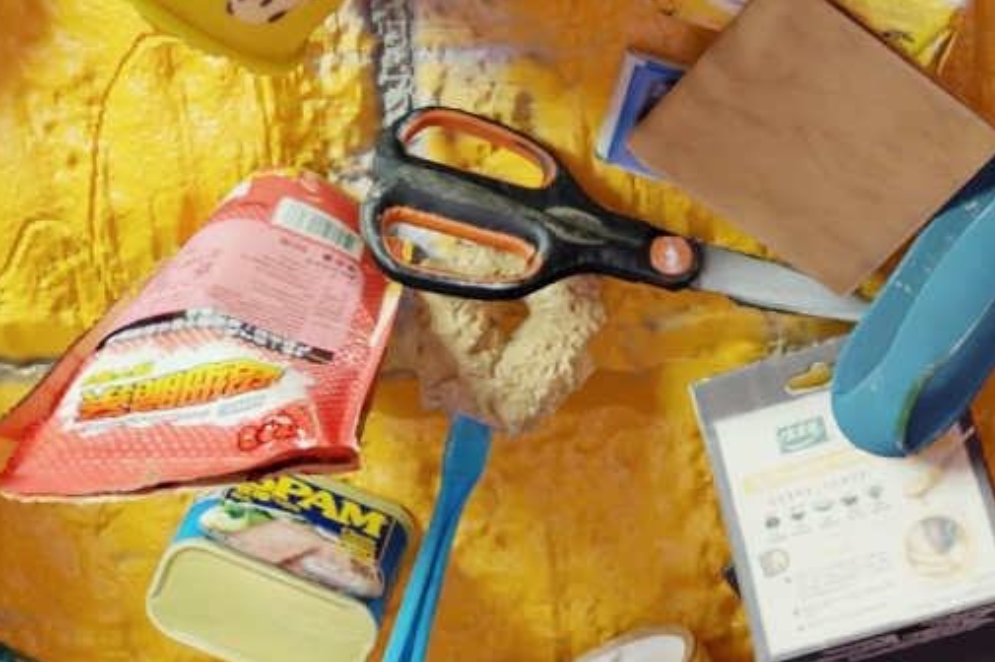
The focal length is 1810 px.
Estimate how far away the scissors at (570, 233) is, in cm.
74.8
